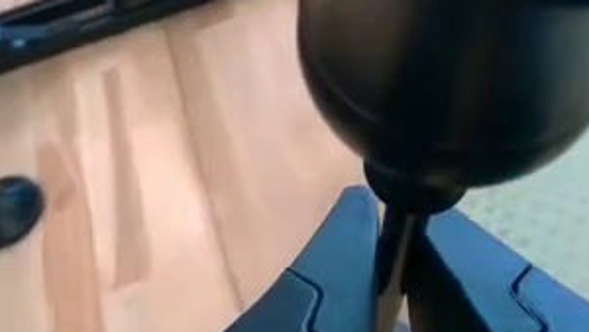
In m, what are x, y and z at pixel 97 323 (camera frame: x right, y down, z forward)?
(-0.148, 0.118, 0.503)

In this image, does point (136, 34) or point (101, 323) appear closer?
point (101, 323)

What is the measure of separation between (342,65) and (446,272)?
28mm

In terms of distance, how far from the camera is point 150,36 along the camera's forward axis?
26.06 inches

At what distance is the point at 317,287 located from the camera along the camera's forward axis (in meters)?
0.072

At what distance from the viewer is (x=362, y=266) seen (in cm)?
7.7

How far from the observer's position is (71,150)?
598 mm

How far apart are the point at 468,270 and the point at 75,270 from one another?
50.0 cm

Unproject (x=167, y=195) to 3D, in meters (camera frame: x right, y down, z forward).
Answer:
(-0.106, 0.024, 0.552)

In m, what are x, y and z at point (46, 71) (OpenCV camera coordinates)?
(-0.252, -0.097, 0.662)

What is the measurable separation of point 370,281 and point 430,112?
0.069 feet

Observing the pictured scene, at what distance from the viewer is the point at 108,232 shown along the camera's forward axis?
21.41 inches

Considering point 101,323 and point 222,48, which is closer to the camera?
point 101,323

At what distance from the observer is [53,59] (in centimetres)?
66.9

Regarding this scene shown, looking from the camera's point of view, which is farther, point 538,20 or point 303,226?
point 303,226

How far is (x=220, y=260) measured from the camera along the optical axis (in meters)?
0.511

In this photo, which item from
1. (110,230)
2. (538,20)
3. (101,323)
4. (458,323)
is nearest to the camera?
(538,20)

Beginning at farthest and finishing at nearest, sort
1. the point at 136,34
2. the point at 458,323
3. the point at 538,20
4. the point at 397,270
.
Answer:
the point at 136,34
the point at 397,270
the point at 458,323
the point at 538,20

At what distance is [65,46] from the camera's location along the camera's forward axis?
2.192 ft

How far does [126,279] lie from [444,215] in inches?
18.05

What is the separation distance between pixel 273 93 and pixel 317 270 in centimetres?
52.1

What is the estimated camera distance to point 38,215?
56.5 cm

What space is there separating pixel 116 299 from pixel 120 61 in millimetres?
253
